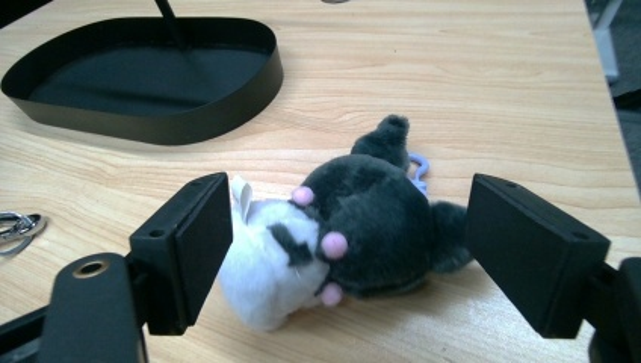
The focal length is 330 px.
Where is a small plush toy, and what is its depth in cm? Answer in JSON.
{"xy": [340, 233], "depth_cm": 13.9}
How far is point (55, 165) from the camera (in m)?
0.270
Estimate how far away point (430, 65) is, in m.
0.279
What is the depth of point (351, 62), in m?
0.301
